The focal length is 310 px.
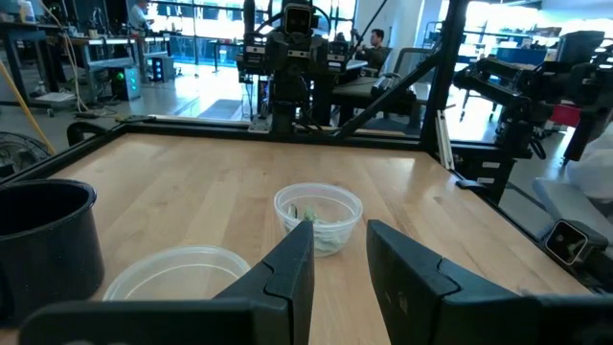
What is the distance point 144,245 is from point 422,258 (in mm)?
363

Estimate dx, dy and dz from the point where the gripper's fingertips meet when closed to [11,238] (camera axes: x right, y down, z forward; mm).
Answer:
(-222, 25, 108)

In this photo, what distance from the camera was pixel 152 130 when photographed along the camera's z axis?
0.741 metres

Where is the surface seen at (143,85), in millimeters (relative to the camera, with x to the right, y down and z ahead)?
(-2443, -1331, 4531)

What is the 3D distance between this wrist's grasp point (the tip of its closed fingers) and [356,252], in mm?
280

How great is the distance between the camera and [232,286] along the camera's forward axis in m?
0.064

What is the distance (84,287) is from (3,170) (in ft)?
5.758

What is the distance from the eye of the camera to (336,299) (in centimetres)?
30.4

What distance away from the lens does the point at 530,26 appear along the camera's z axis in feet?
12.555

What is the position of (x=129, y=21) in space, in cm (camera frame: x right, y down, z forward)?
(-239.1, -206.1, 408.9)

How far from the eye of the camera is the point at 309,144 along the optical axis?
76.3cm

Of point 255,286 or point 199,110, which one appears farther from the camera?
point 199,110

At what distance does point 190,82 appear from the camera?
15.633ft

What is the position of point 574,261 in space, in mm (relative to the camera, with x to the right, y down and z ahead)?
(312, 100, 361)

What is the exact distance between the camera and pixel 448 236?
1.393 feet

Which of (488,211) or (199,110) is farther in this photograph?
(199,110)

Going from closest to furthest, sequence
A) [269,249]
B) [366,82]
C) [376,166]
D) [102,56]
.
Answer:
[269,249], [376,166], [366,82], [102,56]

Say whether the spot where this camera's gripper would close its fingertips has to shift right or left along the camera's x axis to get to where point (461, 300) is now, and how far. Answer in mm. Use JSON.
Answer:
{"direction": "right", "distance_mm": 17}

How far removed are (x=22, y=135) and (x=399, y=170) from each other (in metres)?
1.832

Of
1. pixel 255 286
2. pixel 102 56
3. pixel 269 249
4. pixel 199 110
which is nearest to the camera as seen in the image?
pixel 255 286

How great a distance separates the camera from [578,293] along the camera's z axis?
35.1cm

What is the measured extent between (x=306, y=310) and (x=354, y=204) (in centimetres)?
30.8

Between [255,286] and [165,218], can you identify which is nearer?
[255,286]

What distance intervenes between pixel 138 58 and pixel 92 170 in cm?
450.2

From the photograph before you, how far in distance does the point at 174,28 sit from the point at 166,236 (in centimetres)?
480.7

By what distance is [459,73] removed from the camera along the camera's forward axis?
936mm

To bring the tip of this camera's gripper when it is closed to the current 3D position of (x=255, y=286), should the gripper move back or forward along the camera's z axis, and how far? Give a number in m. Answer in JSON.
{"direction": "back", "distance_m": 0.047}
